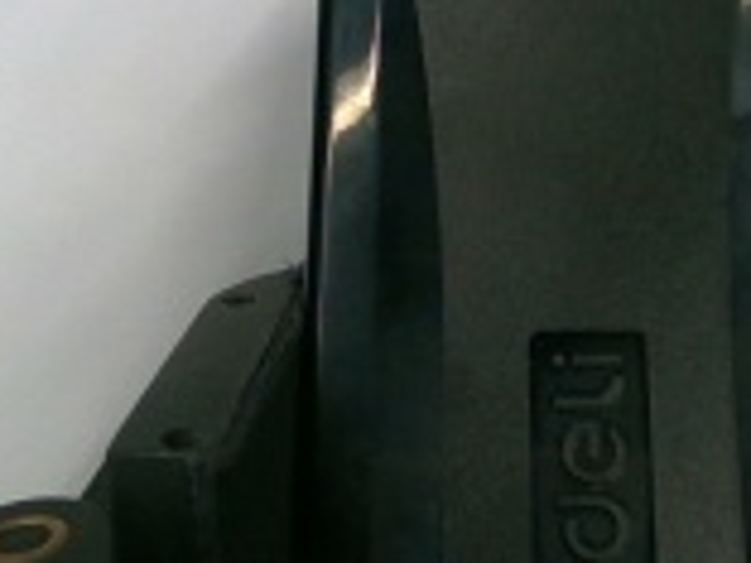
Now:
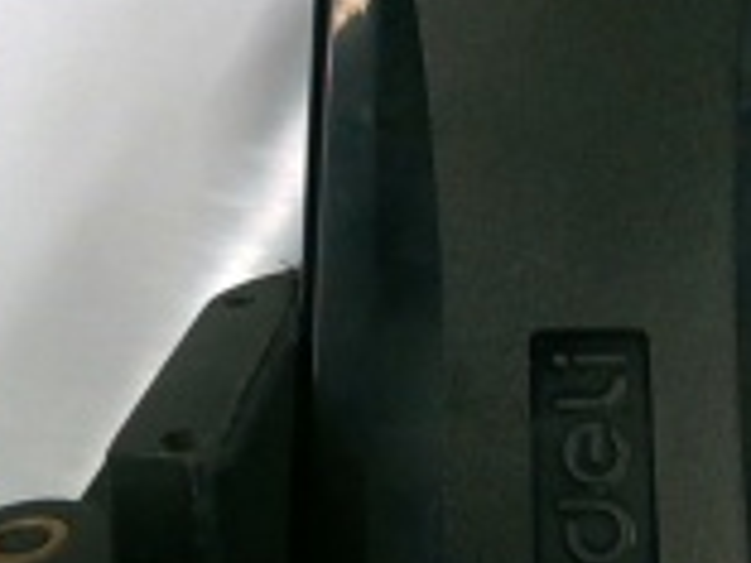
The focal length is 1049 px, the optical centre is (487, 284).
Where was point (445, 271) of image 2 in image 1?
moved
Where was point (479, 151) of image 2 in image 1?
moved
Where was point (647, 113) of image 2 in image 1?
moved
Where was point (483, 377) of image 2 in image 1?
moved
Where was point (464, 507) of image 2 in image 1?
moved
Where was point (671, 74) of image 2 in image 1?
moved
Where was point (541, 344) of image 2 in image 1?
moved
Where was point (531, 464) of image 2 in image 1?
moved
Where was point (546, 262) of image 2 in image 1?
moved
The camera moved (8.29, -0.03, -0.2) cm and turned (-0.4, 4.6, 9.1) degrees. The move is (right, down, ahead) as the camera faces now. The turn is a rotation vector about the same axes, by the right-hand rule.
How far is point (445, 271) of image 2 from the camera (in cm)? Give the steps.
Match in image 1: it moved, so can't triangulate
Depth by eye ≈ 8.0 cm
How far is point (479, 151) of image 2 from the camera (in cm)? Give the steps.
Match in image 1: it moved, so can't triangulate
Depth by eye ≈ 8.3 cm
